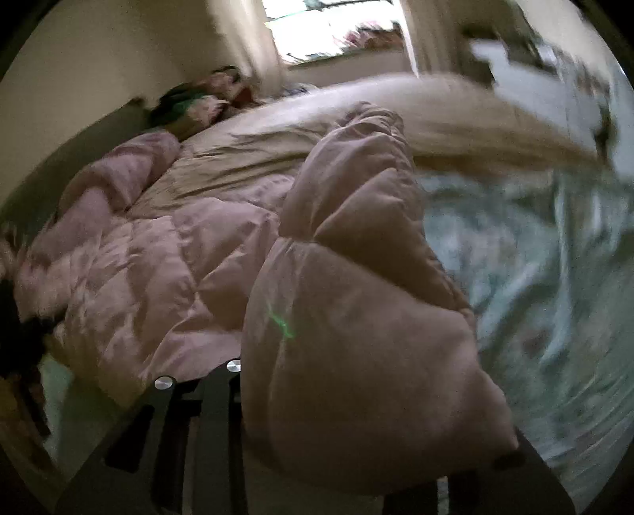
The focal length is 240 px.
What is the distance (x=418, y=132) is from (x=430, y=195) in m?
0.21

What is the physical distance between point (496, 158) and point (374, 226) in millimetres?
365

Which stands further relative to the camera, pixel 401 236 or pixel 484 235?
pixel 484 235

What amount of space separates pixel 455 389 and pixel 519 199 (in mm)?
301

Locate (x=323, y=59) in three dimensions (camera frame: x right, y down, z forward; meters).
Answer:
(0.076, -1.945, 1.755)

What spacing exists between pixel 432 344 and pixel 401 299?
1.7 centimetres

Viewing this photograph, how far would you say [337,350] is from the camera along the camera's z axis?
0.06 meters

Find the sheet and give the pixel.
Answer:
[555, 297]

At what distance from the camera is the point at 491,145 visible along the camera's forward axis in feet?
1.02

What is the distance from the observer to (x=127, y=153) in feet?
2.34

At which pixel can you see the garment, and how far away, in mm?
[357,337], 63 mm

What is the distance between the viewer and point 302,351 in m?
0.07

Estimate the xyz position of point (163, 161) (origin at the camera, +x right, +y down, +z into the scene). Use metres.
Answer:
(-0.700, -0.450, 0.885)

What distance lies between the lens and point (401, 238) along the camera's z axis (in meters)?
0.08

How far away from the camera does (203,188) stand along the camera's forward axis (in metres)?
0.54

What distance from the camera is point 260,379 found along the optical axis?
0.221 feet

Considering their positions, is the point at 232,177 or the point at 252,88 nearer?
the point at 232,177

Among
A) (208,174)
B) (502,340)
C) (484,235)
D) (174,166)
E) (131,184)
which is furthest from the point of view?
(174,166)

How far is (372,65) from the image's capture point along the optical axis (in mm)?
1723
